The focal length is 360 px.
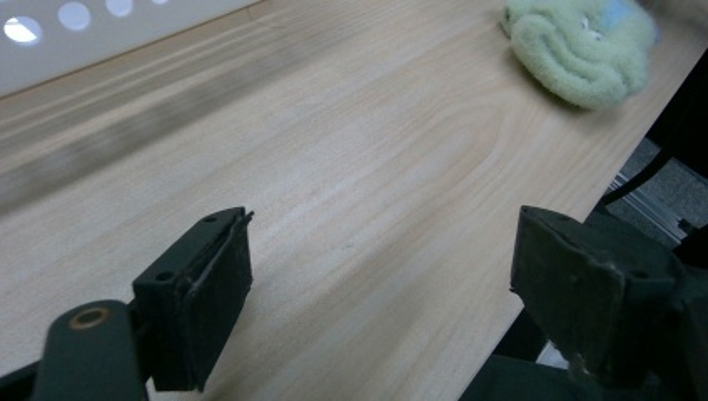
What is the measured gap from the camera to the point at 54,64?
12.3cm

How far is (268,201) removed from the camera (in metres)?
0.128

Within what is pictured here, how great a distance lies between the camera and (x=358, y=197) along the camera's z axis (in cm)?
13.7

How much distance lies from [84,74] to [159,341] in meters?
0.121

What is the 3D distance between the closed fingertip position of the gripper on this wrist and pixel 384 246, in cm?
1.9

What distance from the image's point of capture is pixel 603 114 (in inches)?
7.82

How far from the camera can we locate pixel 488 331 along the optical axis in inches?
4.89

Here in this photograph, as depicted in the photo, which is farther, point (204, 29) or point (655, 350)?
point (204, 29)

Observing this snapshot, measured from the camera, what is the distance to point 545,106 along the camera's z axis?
190 mm

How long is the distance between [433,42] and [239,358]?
0.174 meters

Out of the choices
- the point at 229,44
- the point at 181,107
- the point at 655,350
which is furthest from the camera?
the point at 229,44

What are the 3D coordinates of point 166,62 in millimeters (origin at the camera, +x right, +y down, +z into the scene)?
(-76, -56, 145)

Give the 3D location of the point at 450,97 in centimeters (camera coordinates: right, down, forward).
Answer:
(4.6, -5.0, 17.6)

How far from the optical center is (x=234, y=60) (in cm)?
15.4

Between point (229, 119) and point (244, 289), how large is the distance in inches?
2.82

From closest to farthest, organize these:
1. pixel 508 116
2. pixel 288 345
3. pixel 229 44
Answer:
pixel 288 345
pixel 229 44
pixel 508 116

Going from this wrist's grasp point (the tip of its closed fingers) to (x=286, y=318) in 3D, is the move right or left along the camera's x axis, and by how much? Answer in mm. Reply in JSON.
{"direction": "left", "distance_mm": 30}

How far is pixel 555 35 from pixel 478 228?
11.1cm

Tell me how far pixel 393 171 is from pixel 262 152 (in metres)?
0.051

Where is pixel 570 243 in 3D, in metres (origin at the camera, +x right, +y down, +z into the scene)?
(0.044, 0.009, 0.074)

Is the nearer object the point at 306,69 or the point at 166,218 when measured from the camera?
the point at 166,218

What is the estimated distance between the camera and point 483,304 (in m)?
0.128

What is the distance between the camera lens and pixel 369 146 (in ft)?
0.491

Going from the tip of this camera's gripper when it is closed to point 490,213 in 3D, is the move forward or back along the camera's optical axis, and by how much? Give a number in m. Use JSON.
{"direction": "forward", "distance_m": 0.035}

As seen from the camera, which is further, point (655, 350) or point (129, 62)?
point (129, 62)

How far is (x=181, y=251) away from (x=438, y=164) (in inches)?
4.40

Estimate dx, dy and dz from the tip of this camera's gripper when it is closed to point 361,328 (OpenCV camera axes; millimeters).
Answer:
(-7, 33, 1)
